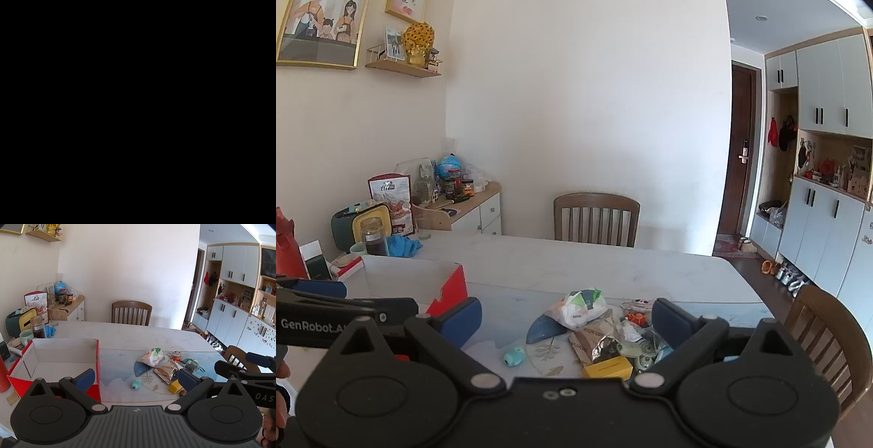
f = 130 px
is the teal toy at <136, 383> closer than 20 cm to the camera
True or false?
False
From where this photo was taken, how far away is the point at <128, 269>?
127.3 cm
What's nearer the camera in this picture, the wooden chair at <133, 312> or the brown snack packet at <165, 372>?
The brown snack packet
Report the depth value at the mug at <25, 337>.
43.6 cm
Need depth of the yellow box at <175, 386> from the camera.
39.8 cm
is the red cardboard box at <52, 355> behind the point at <211, 251> depth-wise
True or false?
False
I'm wondering how far the red cardboard box at <52, 355> is from the mug at <25, 337>.
19.1 cm
